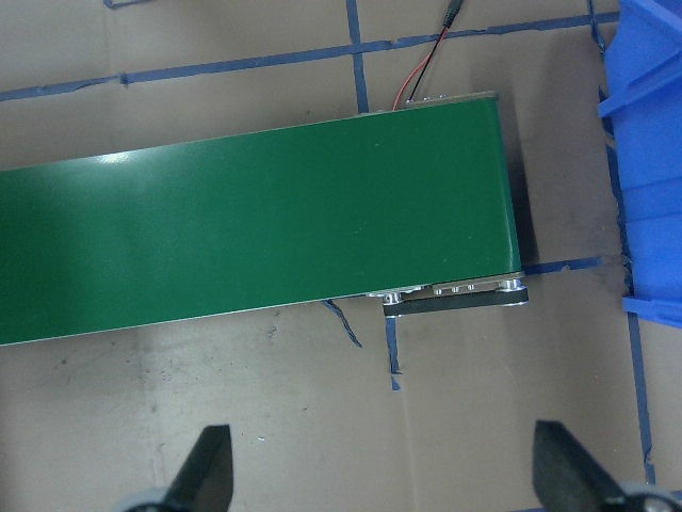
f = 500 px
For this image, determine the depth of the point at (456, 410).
By my estimate, the point at (456, 410) is 49.2 cm from the camera.

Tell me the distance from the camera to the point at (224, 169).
The estimated depth of the point at (224, 169) from the camera is 42.8 cm.

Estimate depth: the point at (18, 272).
The distance from the camera to the point at (18, 272) is 43.1 cm.

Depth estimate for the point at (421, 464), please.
In this image, the depth of the point at (421, 464) is roughly 49.3 cm.

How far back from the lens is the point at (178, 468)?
The z-distance from the camera to the point at (178, 468) is 49.8 cm.

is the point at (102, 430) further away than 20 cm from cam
Yep

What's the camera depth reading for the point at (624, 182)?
Measured from the camera, the point at (624, 182) is 47.7 cm away.

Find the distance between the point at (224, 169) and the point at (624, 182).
distance from the point at (224, 169) to the point at (624, 182) is roughly 37.8 cm

